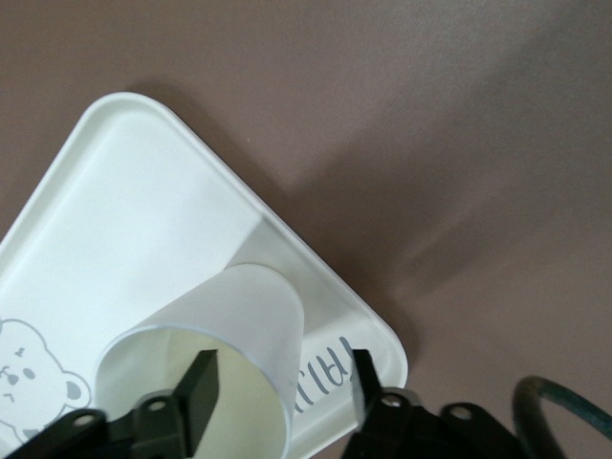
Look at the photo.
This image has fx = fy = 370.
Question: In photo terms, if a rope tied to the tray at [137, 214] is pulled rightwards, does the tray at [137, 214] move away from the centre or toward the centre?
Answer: toward the centre

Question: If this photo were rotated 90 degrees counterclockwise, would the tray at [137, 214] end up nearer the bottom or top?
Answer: bottom

